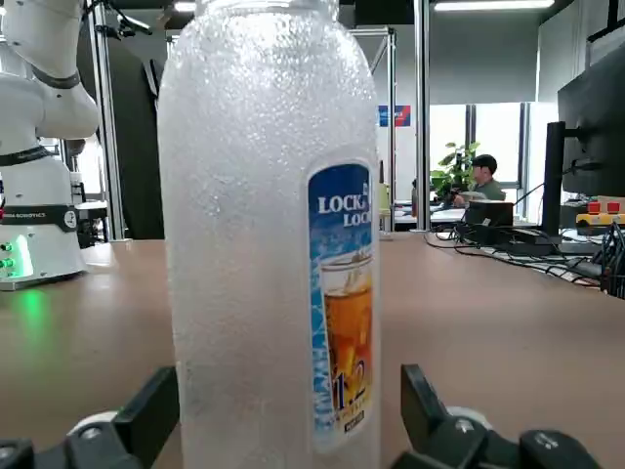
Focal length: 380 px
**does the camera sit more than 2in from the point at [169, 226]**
Yes

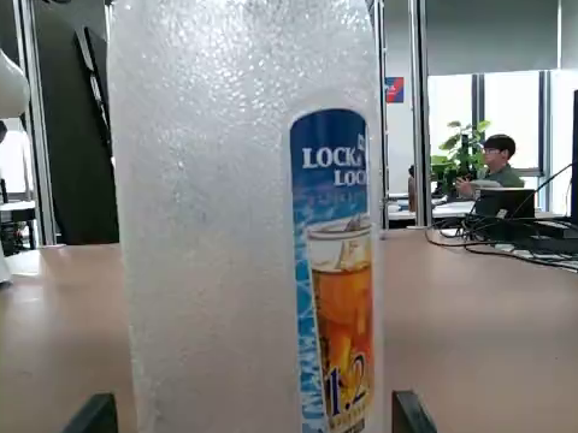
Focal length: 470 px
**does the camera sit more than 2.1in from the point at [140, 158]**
Yes

